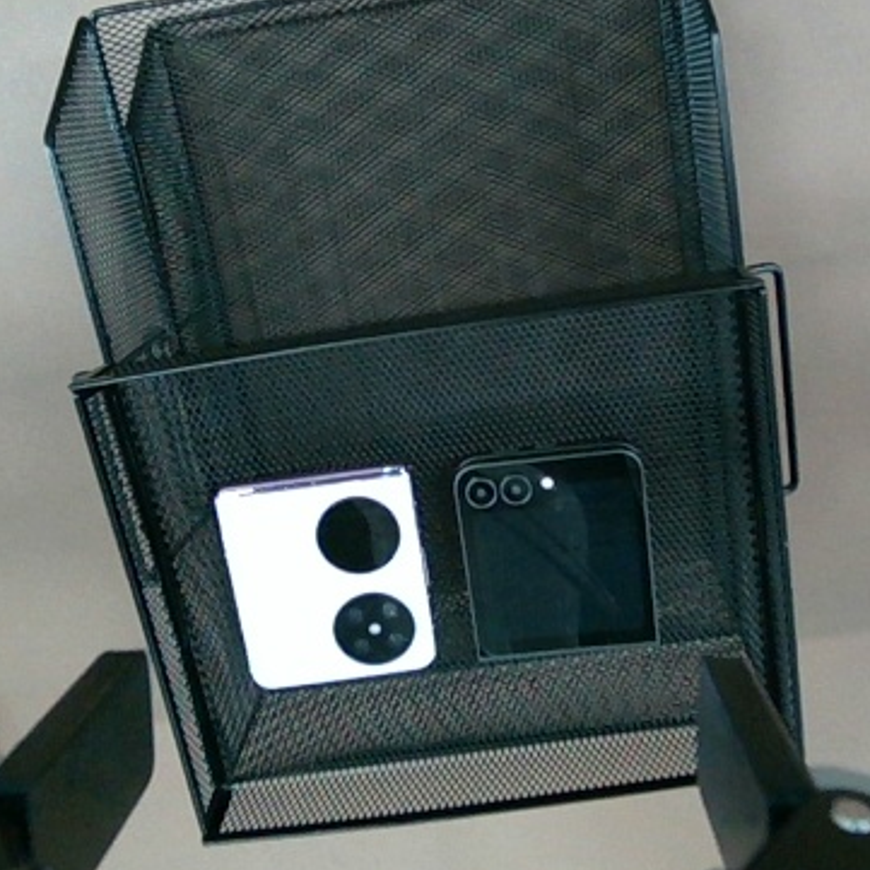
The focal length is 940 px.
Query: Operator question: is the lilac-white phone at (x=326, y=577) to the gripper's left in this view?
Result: yes
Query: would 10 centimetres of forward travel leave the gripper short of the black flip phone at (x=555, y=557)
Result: yes
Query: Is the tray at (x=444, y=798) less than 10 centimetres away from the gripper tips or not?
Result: no
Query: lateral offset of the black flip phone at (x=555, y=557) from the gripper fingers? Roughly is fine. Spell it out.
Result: four centimetres to the right
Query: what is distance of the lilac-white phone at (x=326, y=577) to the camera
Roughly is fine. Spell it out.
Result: thirty-six centimetres
